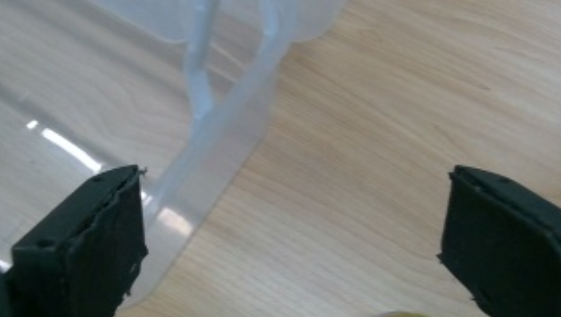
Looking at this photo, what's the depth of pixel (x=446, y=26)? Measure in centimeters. 34.8 centimeters
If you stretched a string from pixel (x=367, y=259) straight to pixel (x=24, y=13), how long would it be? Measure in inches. 12.7 inches
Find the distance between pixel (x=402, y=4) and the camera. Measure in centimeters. 35.6 centimeters
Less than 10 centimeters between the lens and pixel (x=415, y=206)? no
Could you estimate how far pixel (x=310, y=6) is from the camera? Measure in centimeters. 34.1 centimeters
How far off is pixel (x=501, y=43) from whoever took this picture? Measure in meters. 0.346 meters
